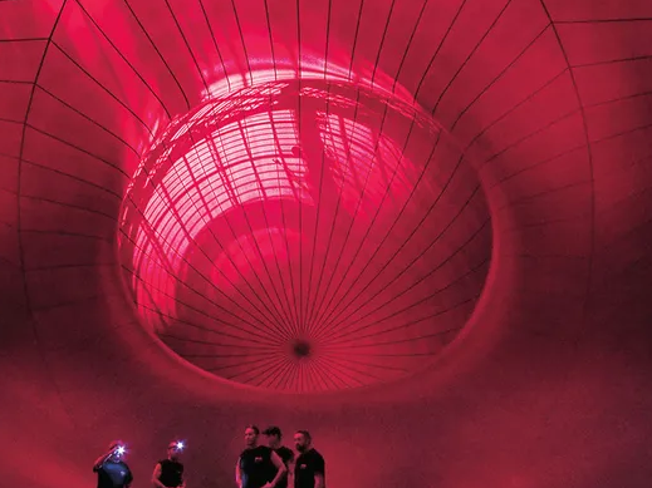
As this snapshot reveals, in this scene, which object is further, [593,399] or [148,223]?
[148,223]

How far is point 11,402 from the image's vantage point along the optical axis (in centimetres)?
1879

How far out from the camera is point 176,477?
41.2ft

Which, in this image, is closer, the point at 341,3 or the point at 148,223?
the point at 341,3

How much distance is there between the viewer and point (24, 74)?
15.5m

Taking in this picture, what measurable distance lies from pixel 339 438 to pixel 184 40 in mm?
11220

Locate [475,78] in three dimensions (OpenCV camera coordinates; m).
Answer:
(2.65, -2.96, 16.88)

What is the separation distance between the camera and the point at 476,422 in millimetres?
21403

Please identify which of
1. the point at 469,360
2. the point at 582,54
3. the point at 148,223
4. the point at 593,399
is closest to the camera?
the point at 582,54

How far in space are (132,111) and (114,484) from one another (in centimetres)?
833

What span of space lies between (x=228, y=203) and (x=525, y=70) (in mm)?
15195

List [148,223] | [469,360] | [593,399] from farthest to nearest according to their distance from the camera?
[148,223] → [469,360] → [593,399]

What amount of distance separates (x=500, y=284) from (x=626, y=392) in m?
3.81

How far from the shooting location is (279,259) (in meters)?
30.3

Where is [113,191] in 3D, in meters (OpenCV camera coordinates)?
(-4.29, -1.07, 18.84)

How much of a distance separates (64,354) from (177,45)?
22.7ft

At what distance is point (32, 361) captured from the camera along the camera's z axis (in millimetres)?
18951

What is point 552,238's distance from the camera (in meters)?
17.9

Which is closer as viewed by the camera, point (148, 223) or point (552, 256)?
point (552, 256)

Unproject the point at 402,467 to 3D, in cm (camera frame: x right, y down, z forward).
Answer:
(183, 538, 2320)

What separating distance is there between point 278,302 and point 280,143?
536 centimetres

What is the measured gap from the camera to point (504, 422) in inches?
803

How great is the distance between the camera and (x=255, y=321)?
2881cm
